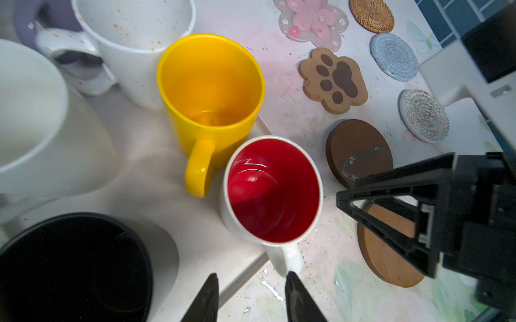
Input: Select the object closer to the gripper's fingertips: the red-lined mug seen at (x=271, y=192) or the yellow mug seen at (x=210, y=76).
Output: The red-lined mug.
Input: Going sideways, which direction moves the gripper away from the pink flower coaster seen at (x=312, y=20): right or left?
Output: Left.
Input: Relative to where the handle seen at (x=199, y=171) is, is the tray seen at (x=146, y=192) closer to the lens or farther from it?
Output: Farther.
